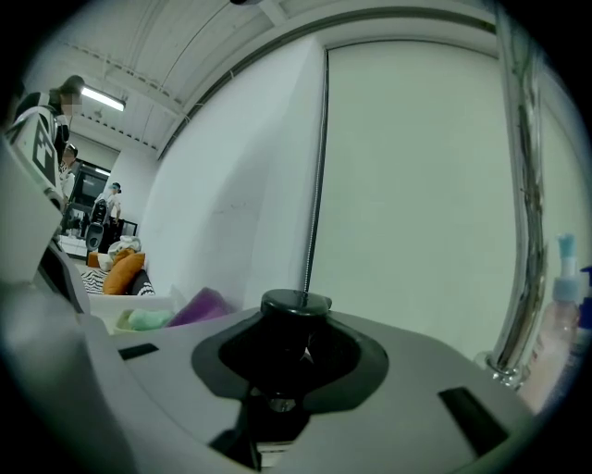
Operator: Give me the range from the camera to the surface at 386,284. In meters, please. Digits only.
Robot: 0.246
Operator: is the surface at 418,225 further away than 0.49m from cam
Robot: No
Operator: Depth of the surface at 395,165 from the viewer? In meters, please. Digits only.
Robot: 0.272
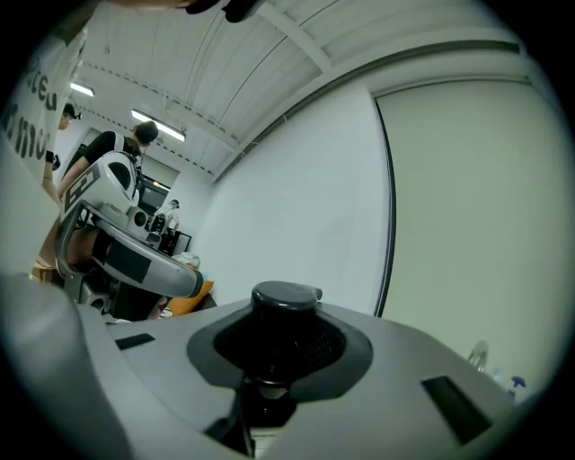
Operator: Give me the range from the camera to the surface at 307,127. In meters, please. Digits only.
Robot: 0.929
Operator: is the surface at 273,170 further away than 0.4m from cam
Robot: Yes
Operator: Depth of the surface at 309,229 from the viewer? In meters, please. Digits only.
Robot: 0.536
